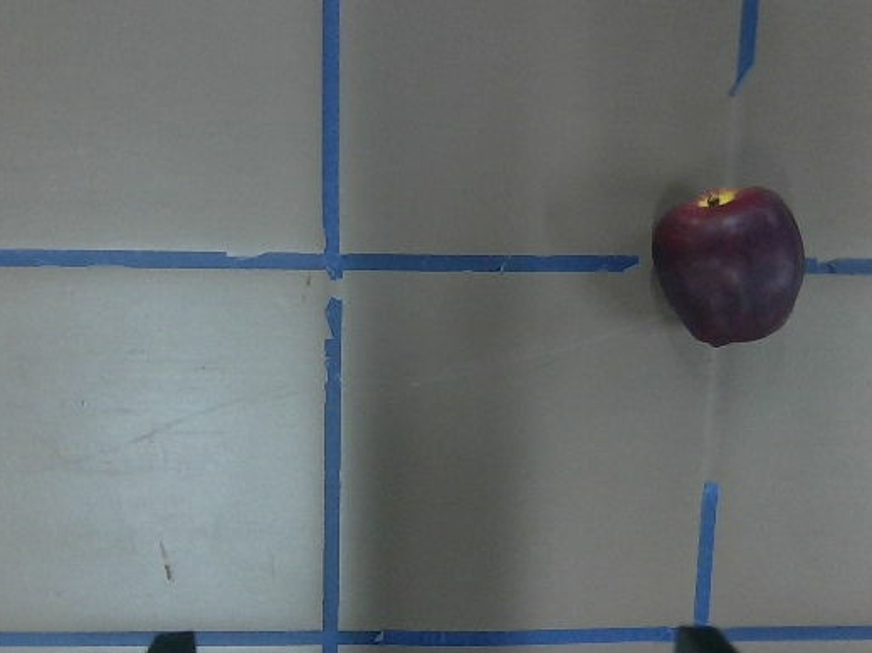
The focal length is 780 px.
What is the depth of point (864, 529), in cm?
50.0
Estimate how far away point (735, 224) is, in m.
0.409
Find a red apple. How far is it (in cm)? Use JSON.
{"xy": [730, 262], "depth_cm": 40.8}
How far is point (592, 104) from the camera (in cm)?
45.7
